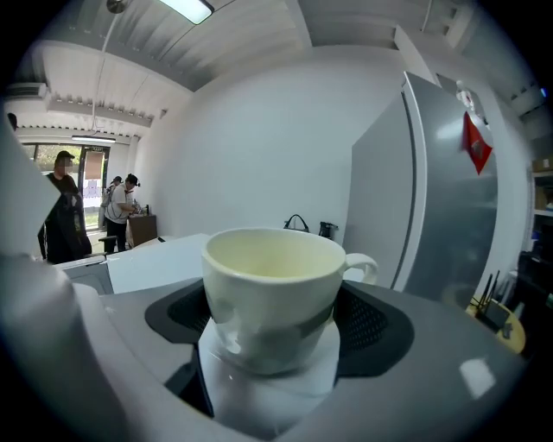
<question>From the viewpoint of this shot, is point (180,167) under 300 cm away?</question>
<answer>Yep.</answer>
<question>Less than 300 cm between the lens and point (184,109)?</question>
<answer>Yep.</answer>
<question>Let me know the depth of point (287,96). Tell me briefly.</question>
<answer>84 cm from the camera.</answer>
